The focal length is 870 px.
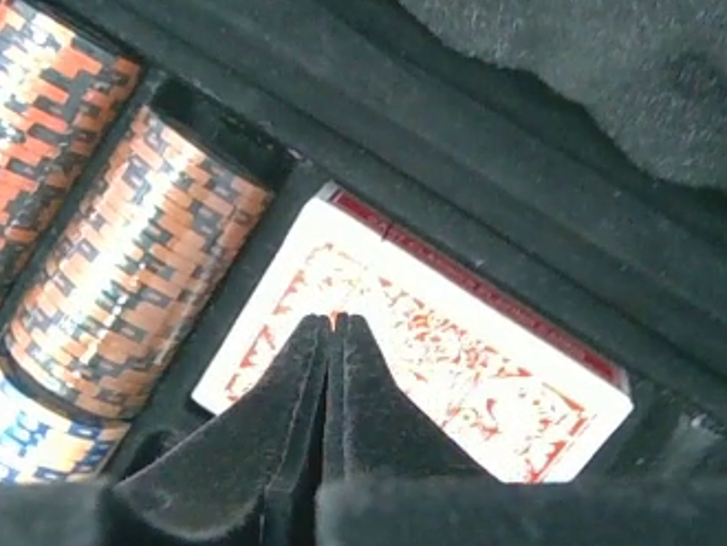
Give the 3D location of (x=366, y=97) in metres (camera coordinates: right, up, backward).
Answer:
(0.001, 0.037, -0.180)

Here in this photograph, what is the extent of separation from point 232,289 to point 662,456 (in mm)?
126

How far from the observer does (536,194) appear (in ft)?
0.59

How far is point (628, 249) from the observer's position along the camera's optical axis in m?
0.18

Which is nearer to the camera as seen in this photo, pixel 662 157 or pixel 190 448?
pixel 190 448

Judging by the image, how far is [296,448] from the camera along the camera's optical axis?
0.09m

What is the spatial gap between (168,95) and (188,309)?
0.06 m

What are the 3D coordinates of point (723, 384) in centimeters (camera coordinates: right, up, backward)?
(8.5, -2.6, -20.3)

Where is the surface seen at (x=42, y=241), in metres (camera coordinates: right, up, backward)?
(-0.082, 0.008, -0.222)

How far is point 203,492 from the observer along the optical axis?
0.254 feet

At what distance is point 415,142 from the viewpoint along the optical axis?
18.3 cm

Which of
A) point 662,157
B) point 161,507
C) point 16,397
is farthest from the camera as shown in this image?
point 16,397

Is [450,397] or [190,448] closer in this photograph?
[190,448]

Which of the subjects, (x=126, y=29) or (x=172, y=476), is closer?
(x=172, y=476)

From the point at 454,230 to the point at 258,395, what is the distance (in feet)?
0.35

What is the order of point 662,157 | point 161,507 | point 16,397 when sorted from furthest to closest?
point 16,397, point 662,157, point 161,507

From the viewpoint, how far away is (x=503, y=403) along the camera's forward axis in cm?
21.2

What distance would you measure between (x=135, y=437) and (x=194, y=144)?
8.0 cm

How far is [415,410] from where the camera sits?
0.331 feet

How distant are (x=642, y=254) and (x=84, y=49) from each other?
13.5 cm

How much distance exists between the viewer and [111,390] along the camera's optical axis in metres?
0.21

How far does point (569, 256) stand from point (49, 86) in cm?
12.6

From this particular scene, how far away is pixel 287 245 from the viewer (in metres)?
0.22
